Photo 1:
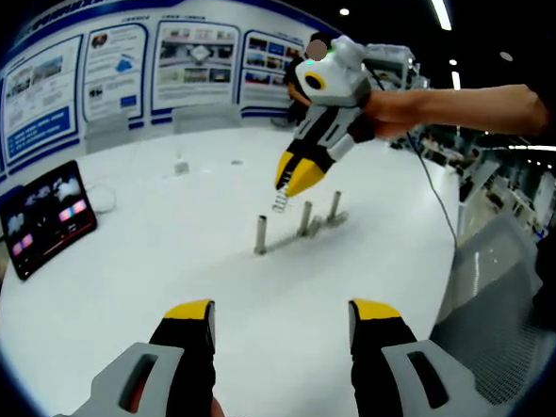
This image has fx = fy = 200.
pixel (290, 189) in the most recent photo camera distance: 0.2 m.
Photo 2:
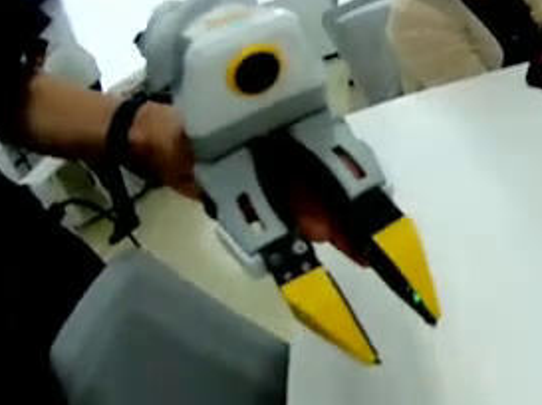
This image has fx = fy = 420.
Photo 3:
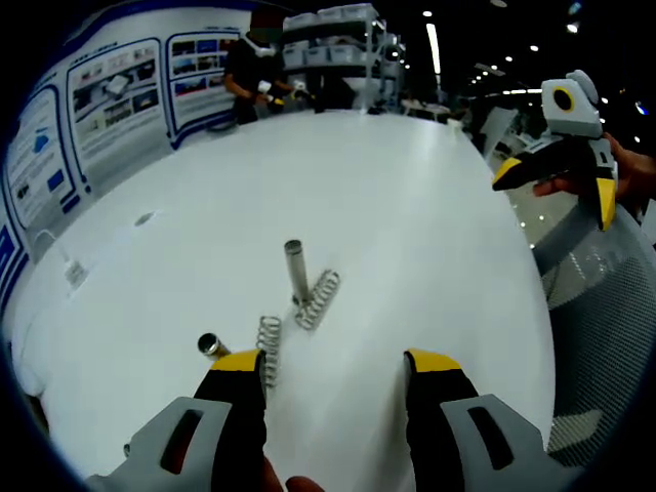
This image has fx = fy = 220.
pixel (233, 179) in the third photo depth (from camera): 0.4 m.
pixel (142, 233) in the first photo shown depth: 0.3 m.
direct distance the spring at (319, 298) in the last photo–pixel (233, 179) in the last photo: 0.3 m.
